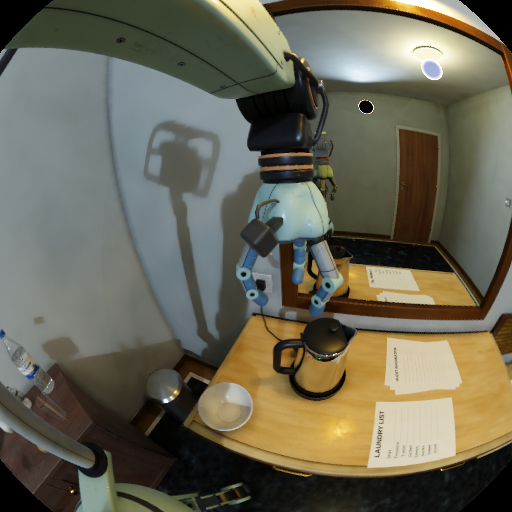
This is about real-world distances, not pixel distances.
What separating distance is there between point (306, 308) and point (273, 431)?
0.436 metres

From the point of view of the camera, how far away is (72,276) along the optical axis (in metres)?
0.625

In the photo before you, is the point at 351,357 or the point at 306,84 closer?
the point at 306,84

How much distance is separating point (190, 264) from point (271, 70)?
0.840 meters

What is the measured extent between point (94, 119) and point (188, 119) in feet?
1.979

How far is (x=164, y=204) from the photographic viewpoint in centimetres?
75.0

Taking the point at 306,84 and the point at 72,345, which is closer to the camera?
the point at 306,84

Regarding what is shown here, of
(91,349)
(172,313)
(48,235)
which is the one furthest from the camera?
(172,313)

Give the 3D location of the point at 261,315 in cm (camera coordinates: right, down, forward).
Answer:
(2.3, 25.4, 81.5)

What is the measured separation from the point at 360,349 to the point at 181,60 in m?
0.790

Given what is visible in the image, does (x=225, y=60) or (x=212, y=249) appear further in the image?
(x=212, y=249)

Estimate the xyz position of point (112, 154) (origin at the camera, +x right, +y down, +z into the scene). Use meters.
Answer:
(-0.744, -0.526, 0.735)

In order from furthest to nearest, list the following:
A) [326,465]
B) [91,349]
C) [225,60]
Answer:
1. [91,349]
2. [326,465]
3. [225,60]

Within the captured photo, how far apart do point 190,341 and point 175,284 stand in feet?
1.726

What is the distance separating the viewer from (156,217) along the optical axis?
0.804 m

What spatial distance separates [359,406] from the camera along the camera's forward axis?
1.292 feet

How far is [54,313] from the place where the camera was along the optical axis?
52.1 cm

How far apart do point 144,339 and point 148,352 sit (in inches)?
4.30

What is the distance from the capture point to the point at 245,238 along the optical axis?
0.137 meters

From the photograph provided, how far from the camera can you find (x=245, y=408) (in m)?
0.435

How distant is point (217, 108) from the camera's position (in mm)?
490

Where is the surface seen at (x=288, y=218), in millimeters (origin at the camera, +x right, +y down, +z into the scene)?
(30, -35, 180)

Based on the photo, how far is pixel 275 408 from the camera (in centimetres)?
44.4
